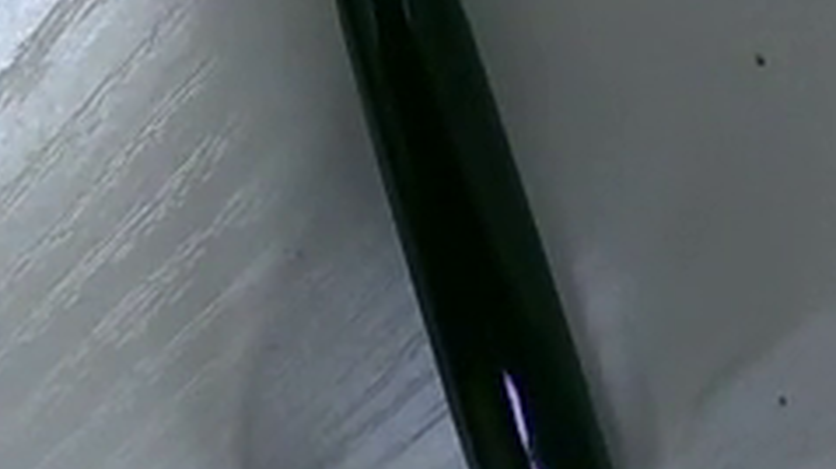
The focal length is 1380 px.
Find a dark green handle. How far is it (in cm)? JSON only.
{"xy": [470, 288], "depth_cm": 13.0}
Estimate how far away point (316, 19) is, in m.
0.12
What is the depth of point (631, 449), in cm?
15.4
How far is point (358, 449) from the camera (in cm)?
15.4
